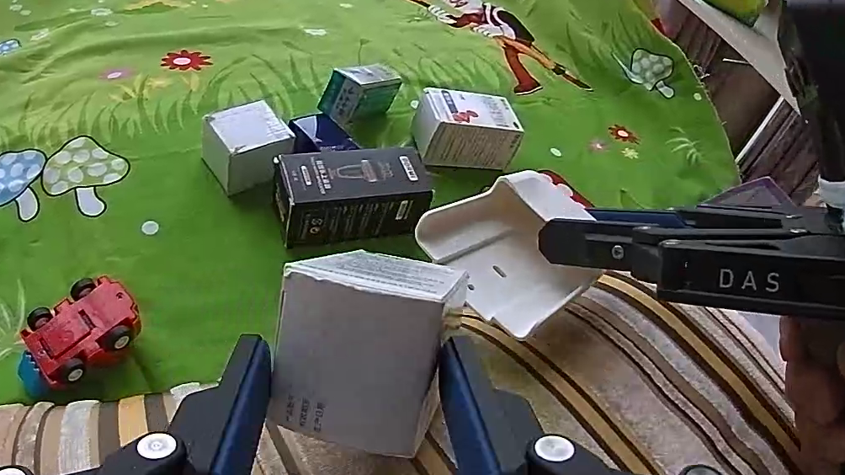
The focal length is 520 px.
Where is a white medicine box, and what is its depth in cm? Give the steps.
Location: (362, 350)
Edge pixels: (275, 336), (436, 364)
Span in pixels = √((436 − 275)² + (364 − 336)²) = 163 px
Physical span ≈ 3.5 cm
Depth = focal length × physical span / span in pixels = 520 × 3.5 / 163 = 11.2 cm
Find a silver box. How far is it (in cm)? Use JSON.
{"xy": [248, 144], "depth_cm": 29.5}
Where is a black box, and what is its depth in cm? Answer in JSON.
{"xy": [353, 194], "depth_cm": 27.7}
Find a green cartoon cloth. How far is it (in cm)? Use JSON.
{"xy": [67, 102], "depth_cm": 33.6}
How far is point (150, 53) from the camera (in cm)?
39.5
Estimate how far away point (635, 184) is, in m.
0.398
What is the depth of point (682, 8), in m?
0.951
